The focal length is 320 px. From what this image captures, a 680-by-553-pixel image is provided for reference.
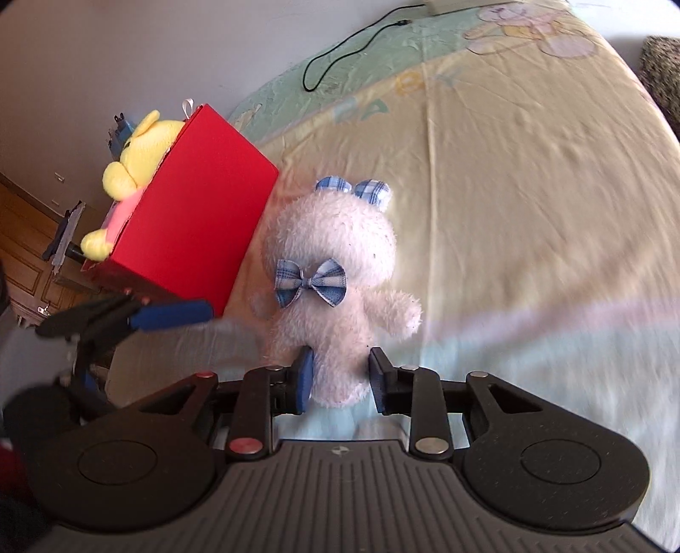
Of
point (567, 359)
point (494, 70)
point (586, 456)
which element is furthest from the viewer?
point (494, 70)

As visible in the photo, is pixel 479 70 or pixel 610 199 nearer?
pixel 610 199

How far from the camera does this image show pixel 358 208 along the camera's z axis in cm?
15.5

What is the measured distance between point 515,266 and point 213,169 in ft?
0.937

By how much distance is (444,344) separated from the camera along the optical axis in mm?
163

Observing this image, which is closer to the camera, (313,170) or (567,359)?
(567,359)

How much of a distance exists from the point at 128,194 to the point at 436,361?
11.42 inches

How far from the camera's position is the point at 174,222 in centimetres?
26.2

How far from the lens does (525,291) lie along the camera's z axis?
14.8 cm

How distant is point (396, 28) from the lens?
41.5 cm

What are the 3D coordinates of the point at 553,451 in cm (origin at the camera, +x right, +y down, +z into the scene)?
(4.3, 3.6, 4.7)

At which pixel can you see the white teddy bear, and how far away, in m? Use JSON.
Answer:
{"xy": [335, 272], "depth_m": 0.142}

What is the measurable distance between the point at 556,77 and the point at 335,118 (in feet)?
0.846

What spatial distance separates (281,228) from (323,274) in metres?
0.037

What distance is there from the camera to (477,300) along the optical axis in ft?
0.535

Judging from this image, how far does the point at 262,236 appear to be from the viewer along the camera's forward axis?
0.323m

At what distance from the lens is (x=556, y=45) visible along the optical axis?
0.201 meters

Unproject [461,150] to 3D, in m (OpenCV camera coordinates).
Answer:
(0.091, -0.097, 0.219)

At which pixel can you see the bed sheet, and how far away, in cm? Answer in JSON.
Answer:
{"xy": [531, 179], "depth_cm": 17.3}
